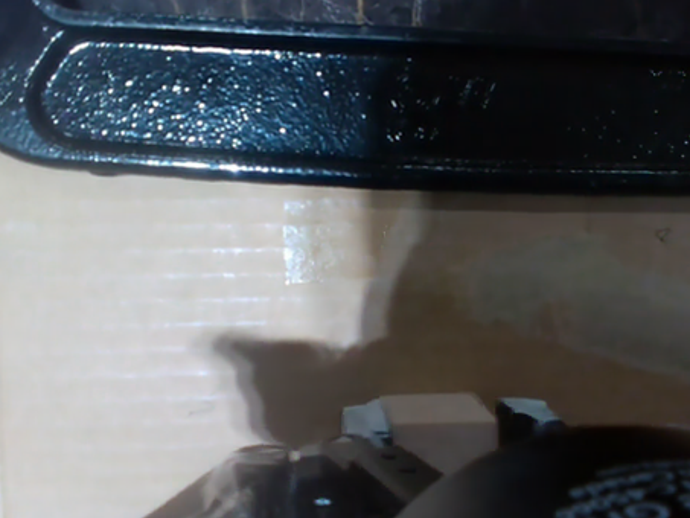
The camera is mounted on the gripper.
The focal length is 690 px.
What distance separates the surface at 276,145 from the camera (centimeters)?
20.7
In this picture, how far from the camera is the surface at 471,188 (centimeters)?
21.5
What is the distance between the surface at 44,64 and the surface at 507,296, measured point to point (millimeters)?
158
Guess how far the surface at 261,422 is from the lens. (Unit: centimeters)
22.3
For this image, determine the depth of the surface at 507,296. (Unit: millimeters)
225
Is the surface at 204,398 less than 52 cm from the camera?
yes
